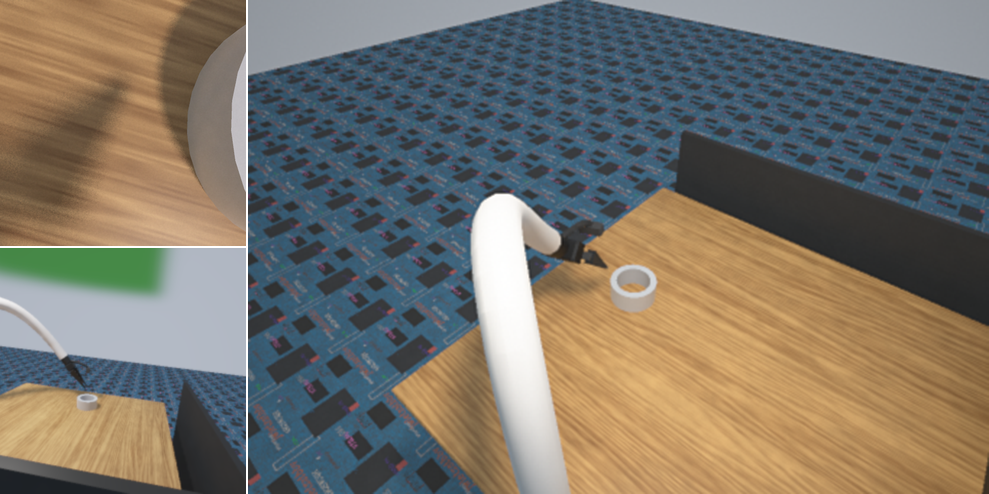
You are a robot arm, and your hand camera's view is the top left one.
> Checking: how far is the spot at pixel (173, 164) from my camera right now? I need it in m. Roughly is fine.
0.16 m.
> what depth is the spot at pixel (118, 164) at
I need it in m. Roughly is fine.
0.16 m.
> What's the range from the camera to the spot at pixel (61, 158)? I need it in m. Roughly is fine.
0.16 m.
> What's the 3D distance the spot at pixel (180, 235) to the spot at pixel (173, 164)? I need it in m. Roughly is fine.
0.03 m.
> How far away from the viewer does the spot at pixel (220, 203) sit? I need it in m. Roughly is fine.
0.15 m.
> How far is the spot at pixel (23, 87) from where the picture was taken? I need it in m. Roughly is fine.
0.15 m.
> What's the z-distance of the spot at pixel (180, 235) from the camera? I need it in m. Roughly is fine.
0.16 m.
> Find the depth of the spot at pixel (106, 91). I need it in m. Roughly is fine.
0.16 m.
